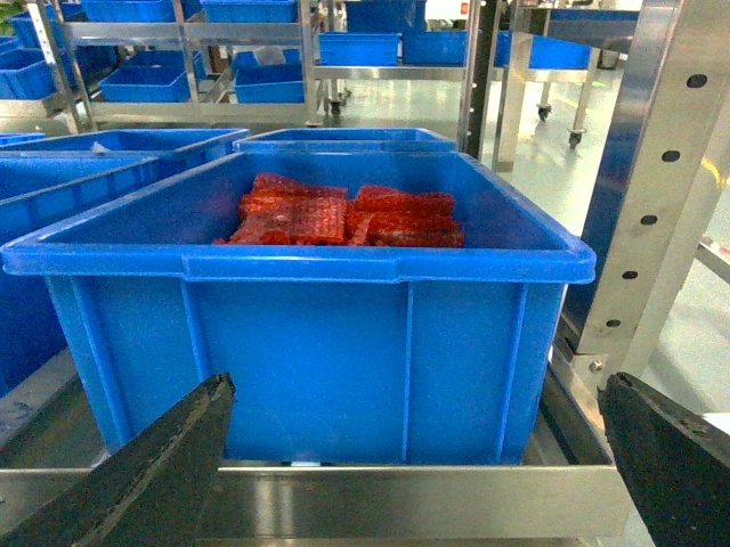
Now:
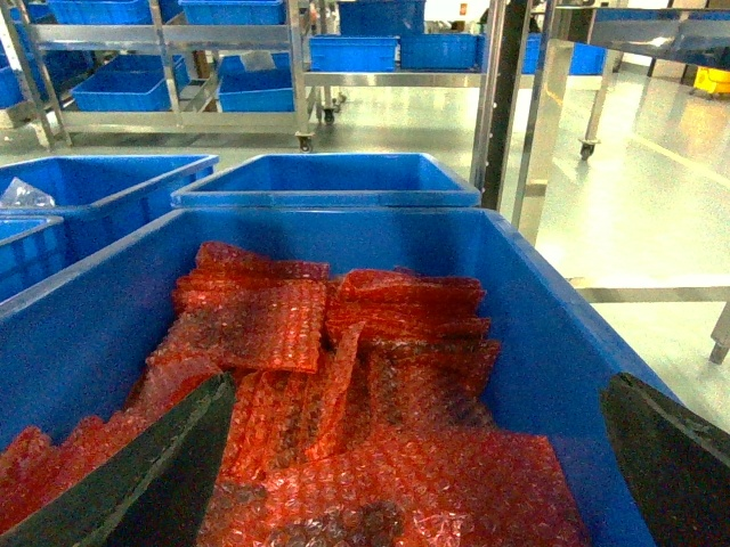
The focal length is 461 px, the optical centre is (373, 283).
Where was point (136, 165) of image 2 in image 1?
[181, 137]
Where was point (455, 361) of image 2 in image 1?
[434, 244]
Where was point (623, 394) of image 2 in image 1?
on the gripper
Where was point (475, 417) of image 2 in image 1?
hidden
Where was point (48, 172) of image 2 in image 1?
[112, 141]
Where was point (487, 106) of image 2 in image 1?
[468, 85]
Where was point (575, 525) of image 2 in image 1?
hidden
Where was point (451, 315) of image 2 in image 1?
[431, 217]
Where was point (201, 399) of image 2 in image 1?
on the gripper
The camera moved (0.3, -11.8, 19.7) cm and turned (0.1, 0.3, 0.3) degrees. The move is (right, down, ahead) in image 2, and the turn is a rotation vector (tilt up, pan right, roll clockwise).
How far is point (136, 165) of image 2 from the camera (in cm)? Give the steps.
In image 1: (181, 137)
Lens distortion: small
Without the rotation = (181, 137) rotated by (-0.1, -0.3, -0.3) degrees = (178, 139)
Disparity in x = 178 - 136 = 42 px
Pixels from centre = 178 - 373 = -195 px
Depth = (focal length × move right - pixels from centre × move ahead) / disparity = (461 × 0.3 - (-195) × 19.7) / 42 = (138.3 - (-3841.5)) / 42 = 3979.8 / 42 = 94.8 cm
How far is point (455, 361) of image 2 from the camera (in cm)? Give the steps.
In image 1: (434, 244)
Lens distortion: small
Without the rotation = (434, 244) rotated by (-0.1, -0.3, -0.3) degrees = (431, 245)
Disparity in y = 245 - 361 = -116 px
Pixels from centre = 245 - 283 = -38 px
Depth = (focal length × move down - pixels from centre × move ahead) / disparity = (461 × (-11.8) - (-38) × 19.7) / (-116) = (-5439.8 - (-748.6)) / (-116) = -4691.2 / (-116) = 40.4 cm
